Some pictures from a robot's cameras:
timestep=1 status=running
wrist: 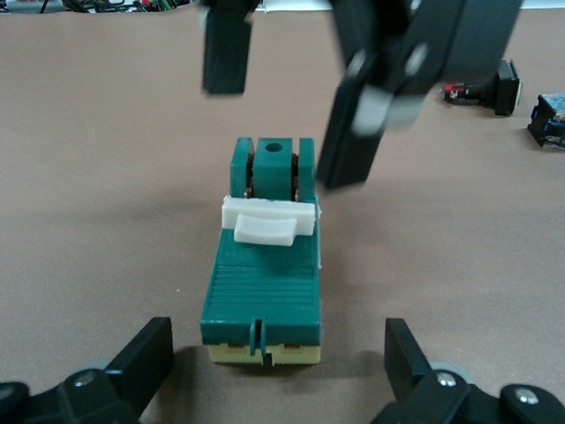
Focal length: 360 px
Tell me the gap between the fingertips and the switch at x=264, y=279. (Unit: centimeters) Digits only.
4.2

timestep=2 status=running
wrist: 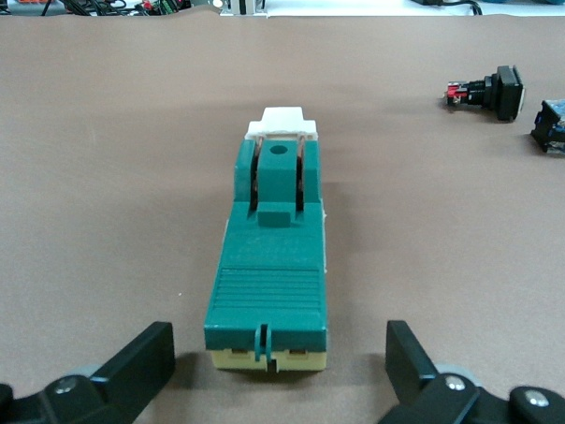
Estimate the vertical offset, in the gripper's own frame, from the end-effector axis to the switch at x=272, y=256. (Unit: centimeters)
up by 4.2

